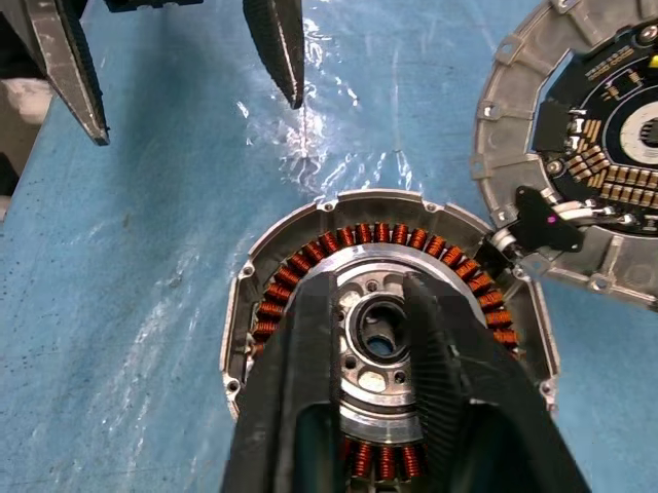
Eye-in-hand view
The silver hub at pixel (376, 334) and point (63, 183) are 6.0 inches apart.
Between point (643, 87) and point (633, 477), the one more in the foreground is point (643, 87).
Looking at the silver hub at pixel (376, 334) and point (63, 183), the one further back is point (63, 183).
